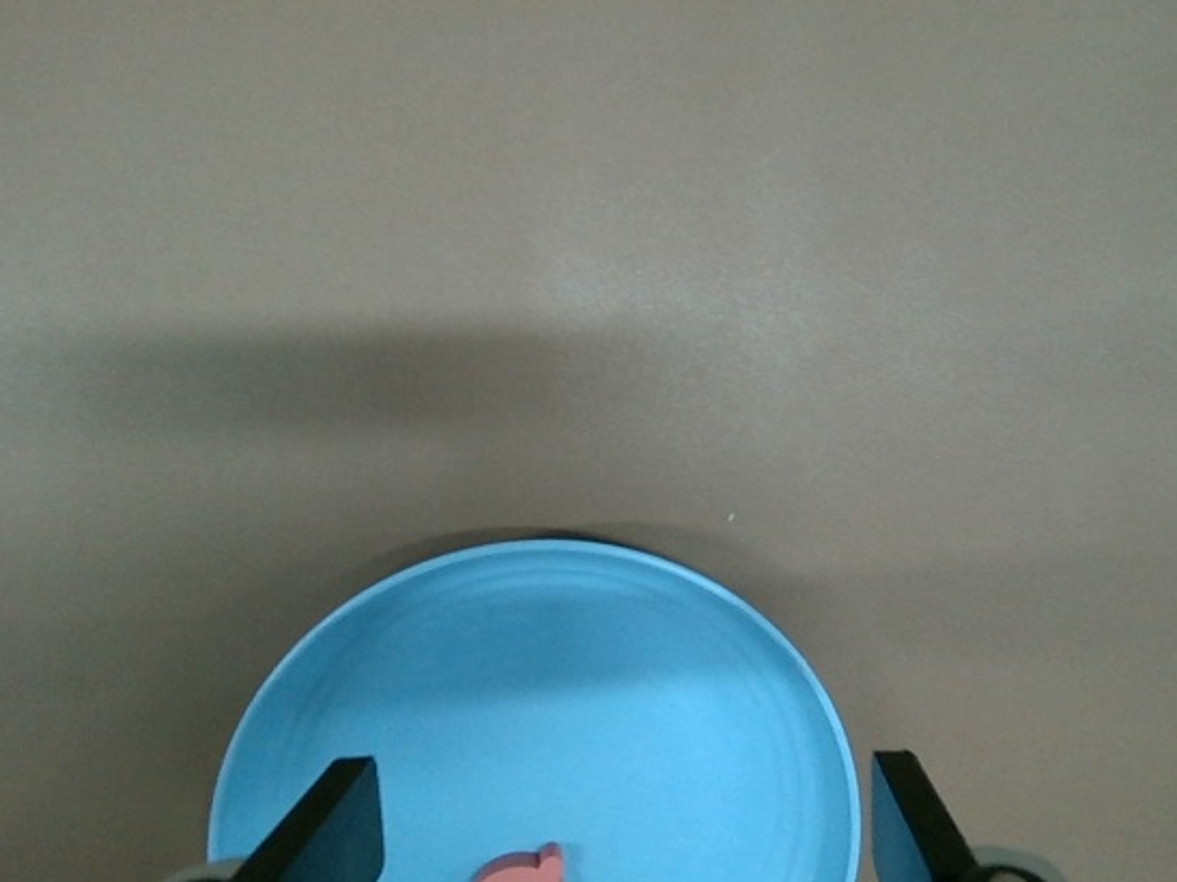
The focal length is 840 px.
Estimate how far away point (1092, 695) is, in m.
0.29
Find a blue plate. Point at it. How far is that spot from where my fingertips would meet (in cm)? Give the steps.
Where the fingertips would meet: at (627, 764), depth: about 16.4 cm
Blue plate: at (579, 695), depth: about 26.8 cm
Ahead = object depth - fingertip depth = 26.8 - 16.4 = 10.4 cm
Right of the fingertips: about -2.2 cm
Down from the fingertips: about 1.6 cm
Total distance = sqrt(ahead^2 + right^2 + down^2) = sqrt(10.4^2 + (-2.2)^2 + 1.6^2) = 10.7 cm
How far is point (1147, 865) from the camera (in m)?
0.30
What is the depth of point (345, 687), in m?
0.25
